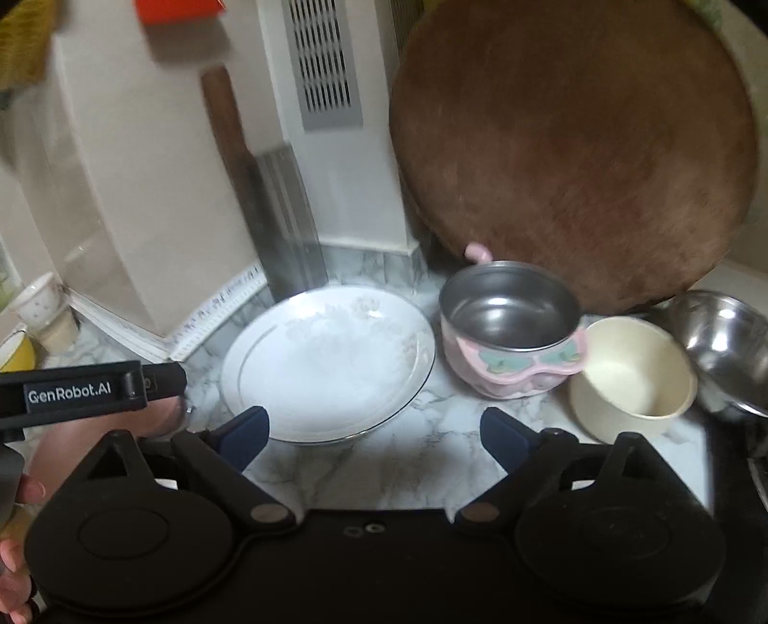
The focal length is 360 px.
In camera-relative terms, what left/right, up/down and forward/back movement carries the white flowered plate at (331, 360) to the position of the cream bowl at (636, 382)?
Right: 0.295 metres; down: 0.018 metres; back: 0.093 metres.
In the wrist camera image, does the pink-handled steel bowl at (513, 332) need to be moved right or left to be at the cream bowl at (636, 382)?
Right.
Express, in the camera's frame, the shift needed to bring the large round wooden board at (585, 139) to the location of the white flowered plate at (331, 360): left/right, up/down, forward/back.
Left: 0.229 metres; down: 0.199 metres; forward: 0.124 metres.
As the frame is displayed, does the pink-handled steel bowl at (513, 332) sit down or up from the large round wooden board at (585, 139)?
Down.
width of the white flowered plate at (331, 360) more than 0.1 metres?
Yes.
